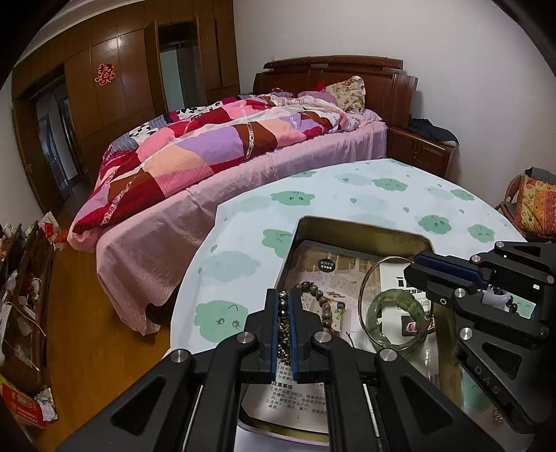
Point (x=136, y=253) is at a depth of twenty-four inches.
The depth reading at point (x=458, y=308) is three inches.
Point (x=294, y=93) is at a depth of seventy-six inches.
